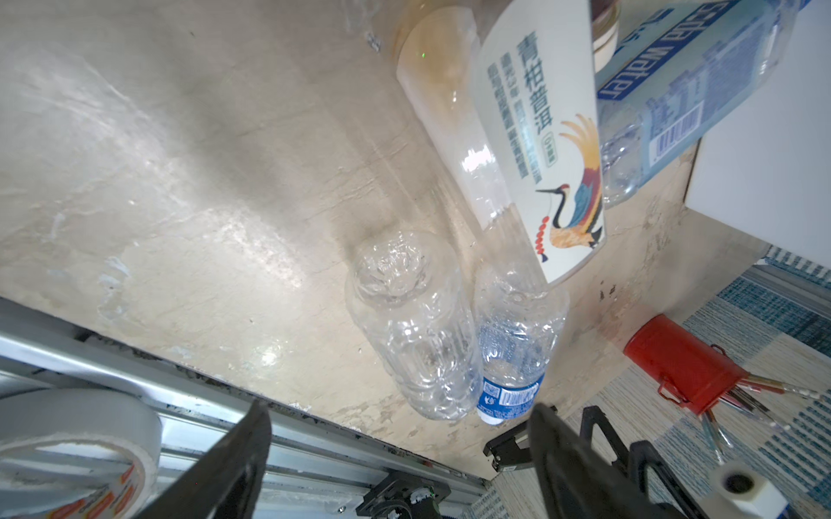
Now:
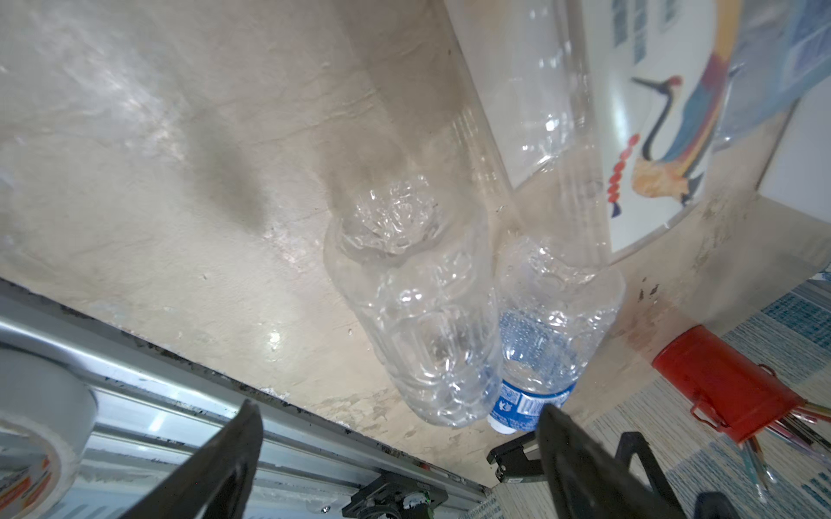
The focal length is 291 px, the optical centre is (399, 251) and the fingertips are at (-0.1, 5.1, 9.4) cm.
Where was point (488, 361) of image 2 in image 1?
[471, 365]
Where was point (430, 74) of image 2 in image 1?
[413, 162]
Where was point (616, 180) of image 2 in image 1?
[540, 241]
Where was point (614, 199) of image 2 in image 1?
[541, 252]
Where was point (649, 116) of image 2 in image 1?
[552, 206]
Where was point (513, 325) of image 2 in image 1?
[489, 335]
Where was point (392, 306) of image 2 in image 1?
[397, 335]
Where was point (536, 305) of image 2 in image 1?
[503, 320]
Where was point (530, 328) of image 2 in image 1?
[501, 337]
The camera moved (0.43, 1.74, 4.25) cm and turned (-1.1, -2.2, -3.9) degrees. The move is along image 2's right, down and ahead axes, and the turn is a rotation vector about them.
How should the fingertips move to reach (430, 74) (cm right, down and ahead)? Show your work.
In image 1: (413, 162)
Lens distortion: small
Corrected for the turn = (413, 162) rotated by (1.1, 2.2, 3.9) degrees = (431, 157)
Shift in y = 157 - 74 = 83 px
Pixels from centre = 157 - 251 = -94 px
Depth = (focal length · move down - pixels from centre · move ahead) / shift = (291 · 1.74 - (-94) · 4.25) / 83 = (506.34 - (-399.5)) / 83 = 905.84 / 83 = 10.9 cm
Right of the camera ≈ 1.2 cm
Down from the camera ≈ -6.2 cm
From the fingertips = (right, down, depth) - fingertips = (1.2, -6.2, 10.9) - (-0.1, 5.1, 9.4) = (1.3, -11.3, 1.5) cm
Between the fingers? no
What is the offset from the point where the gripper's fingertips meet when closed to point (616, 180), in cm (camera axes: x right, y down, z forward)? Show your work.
In image 1: (540, 241)
Lens distortion: small
Corrected for the turn = (540, 241) rotated by (1.1, 2.2, 3.9) degrees = (555, 245)
Shift in y = 245 - 180 = 65 px
Pixels from centre = 245 - 251 = -6 px
Depth = (focal length · move down - pixels from centre · move ahead) / shift = (291 · 1.74 - (-6) · 4.25) / 65 = (506.34 - (-25.5)) / 65 = 531.84 / 65 = 8.2 cm
Right of the camera = (x - centre x) · depth / focal length = (616 - 399) · 8.2 / 291 = 6.1 cm
Down from the camera = (y - centre y) · depth / focal length = (180 - 251) · 8.2 / 291 = -2.0 cm
From the fingertips = (right, down, depth) - fingertips = (6.1, -2.0, 8.2) - (-0.1, 5.1, 9.4) = (6.2, -7.1, -1.2) cm
Between the fingers? no
